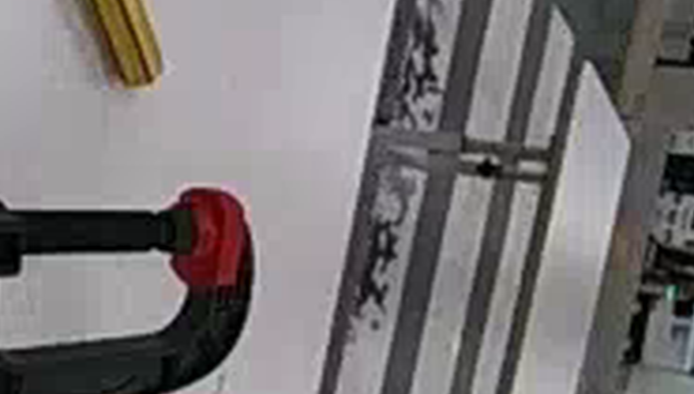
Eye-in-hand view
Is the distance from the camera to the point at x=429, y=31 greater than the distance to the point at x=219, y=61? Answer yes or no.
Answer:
yes
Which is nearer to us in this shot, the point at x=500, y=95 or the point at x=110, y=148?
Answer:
the point at x=110, y=148
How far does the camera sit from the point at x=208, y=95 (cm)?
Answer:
40.0cm
